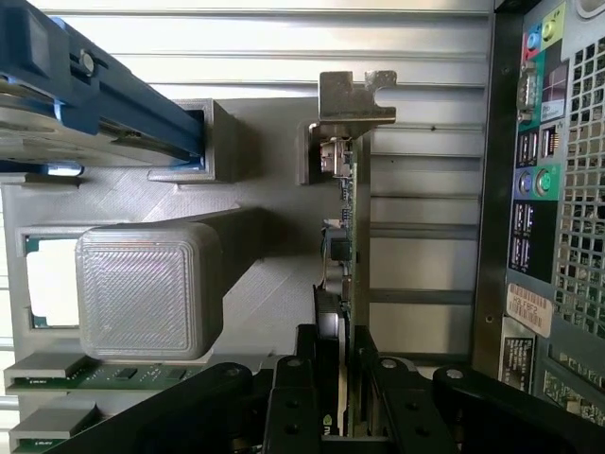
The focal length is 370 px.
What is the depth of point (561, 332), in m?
0.155
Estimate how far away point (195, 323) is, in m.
0.078
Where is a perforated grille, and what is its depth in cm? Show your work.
Position in the image: (580, 259)
Endpoints: (579, 51), (579, 326)
Size in pixels = 326 - 51 = 275 px
True size ≈ 11.0 cm
Distance = focal length * true size / size in pixels = 370 * 11.0 / 275 = 14.8 cm
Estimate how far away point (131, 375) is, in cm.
21.3
